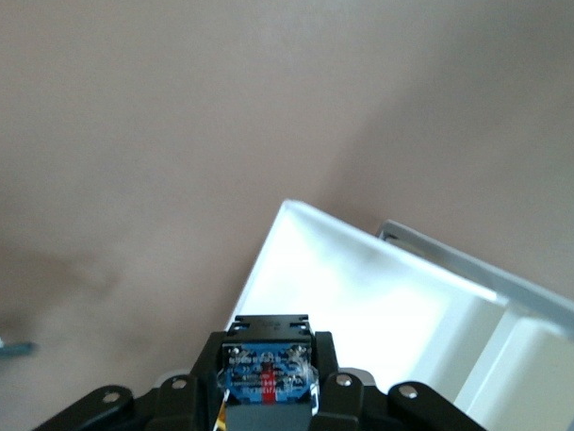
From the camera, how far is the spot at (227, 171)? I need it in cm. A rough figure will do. 39
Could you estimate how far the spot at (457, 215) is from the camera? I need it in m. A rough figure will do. 0.43
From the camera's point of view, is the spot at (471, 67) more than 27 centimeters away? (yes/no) yes
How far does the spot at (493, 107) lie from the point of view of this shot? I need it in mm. 407
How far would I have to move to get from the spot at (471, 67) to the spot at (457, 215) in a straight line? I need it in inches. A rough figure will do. 7
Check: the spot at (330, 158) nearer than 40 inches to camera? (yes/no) yes
